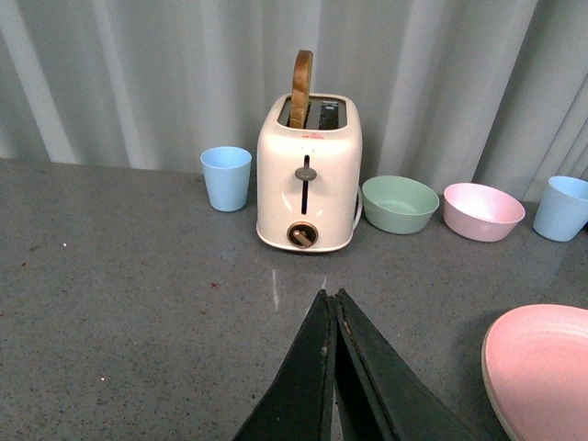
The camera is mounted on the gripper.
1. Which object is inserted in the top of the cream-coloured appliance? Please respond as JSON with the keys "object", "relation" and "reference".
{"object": "brown slice-like item", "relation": "in", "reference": "toaster"}
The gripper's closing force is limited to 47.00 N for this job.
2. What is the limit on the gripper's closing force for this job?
The gripper's closing force is limited to 47.00 N.
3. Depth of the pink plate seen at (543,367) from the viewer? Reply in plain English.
I'd estimate 14.2 inches.
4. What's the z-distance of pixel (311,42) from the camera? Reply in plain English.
Pixel (311,42) sits about 22.1 inches away.
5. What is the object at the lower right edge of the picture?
It is a pink plate that is partly cut off by the edge of the picture.
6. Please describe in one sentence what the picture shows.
The picture shows a dark speckled surface in front of a grey curtain, holding a cream toaster with a brown item in its slot, several pastel cups and bowls, and a pink plate, with dark gripper fingers visible at the bottom.
